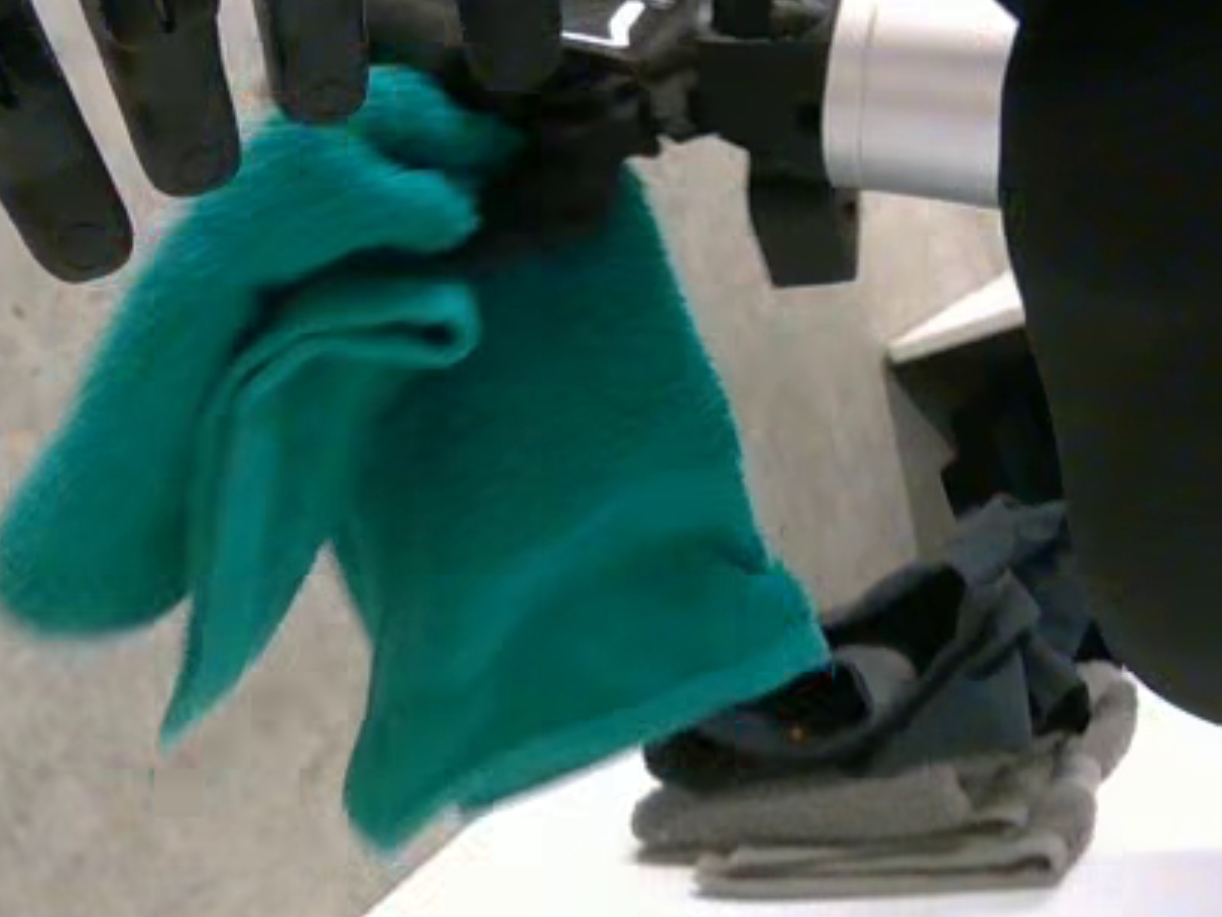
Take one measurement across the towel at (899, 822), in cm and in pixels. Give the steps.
Real span ≈ 22.8 cm
Endpoints: (696, 881), (1117, 760)
Span in pixels = √((1117 - 696)² + (881 - 760)²) = 438 px
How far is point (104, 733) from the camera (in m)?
0.690
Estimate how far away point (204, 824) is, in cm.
73.0
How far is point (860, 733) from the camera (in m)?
0.581
